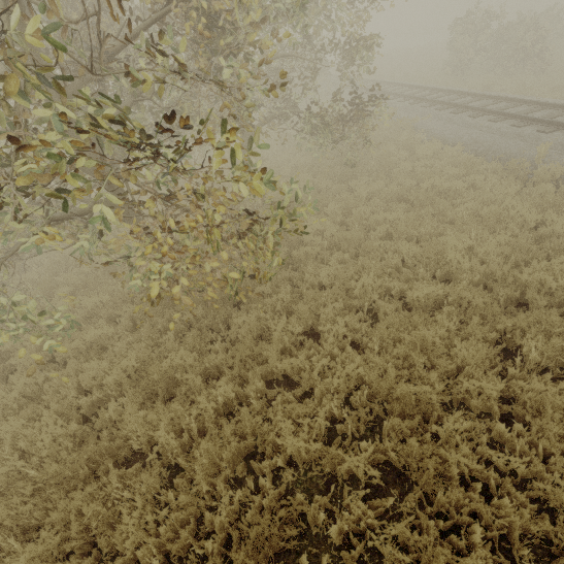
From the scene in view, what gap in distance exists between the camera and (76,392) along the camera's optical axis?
585 cm

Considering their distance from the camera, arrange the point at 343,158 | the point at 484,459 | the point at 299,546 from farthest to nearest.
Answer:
the point at 343,158 → the point at 484,459 → the point at 299,546

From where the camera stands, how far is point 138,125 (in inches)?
103

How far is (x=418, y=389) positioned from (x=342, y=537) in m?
1.95

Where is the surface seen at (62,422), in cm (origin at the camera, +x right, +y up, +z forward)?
(-337, -216, 499)

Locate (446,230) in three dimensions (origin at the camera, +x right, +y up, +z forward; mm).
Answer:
(3842, 1179, 7709)

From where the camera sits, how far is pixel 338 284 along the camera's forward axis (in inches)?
261

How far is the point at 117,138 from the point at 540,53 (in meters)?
22.8

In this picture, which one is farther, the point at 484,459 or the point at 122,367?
the point at 122,367

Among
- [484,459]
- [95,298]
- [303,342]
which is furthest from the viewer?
[95,298]

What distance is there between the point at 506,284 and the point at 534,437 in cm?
279

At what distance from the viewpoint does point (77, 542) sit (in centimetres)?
364

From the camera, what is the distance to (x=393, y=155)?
1214 cm

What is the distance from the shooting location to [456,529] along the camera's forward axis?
3480 millimetres

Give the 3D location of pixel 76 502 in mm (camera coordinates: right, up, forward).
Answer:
(-2490, -2687, 3898)

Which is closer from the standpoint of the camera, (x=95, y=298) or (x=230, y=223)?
(x=230, y=223)

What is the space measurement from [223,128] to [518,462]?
4.57m

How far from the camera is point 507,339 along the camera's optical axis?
204 inches

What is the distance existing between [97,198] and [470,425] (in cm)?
469

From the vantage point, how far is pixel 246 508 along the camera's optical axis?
13.0 ft

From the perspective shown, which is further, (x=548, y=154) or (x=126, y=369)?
(x=548, y=154)

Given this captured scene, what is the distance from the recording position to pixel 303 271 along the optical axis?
7.63m

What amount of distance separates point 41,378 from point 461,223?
30.1 feet
